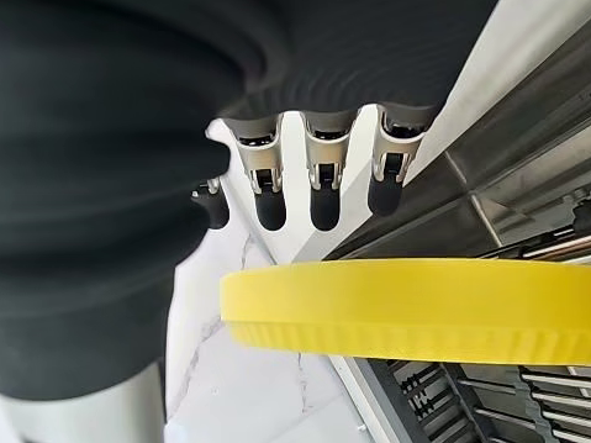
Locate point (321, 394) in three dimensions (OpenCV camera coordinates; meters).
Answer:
(0.034, 0.229, 0.493)

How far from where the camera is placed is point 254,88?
71 millimetres

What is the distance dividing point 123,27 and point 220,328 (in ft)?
1.574

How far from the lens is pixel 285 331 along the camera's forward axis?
132 mm

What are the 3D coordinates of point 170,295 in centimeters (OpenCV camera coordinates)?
(-2.1, 1.3, 6.7)

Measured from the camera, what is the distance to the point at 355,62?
0.078 m

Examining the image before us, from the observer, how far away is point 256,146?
140 mm

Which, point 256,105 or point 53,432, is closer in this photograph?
point 53,432

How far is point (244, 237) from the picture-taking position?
519 millimetres

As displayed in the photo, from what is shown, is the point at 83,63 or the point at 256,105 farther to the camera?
the point at 256,105

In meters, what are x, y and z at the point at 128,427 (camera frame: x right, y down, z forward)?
(-0.026, 0.033, 0.059)

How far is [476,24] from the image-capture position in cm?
7.6

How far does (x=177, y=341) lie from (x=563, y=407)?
41.1 centimetres

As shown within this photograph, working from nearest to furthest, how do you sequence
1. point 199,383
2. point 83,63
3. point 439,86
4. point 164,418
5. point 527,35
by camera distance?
point 83,63, point 164,418, point 439,86, point 527,35, point 199,383

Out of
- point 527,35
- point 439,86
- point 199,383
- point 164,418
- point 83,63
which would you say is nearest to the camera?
point 83,63

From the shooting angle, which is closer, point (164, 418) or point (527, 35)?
point (164, 418)

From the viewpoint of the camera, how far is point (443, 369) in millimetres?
353

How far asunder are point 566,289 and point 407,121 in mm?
67

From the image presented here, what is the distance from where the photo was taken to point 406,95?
0.300 ft

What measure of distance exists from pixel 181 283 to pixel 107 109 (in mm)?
474

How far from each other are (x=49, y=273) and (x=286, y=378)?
1.589ft

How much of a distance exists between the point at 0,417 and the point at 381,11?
1.883ft

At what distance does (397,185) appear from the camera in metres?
0.153
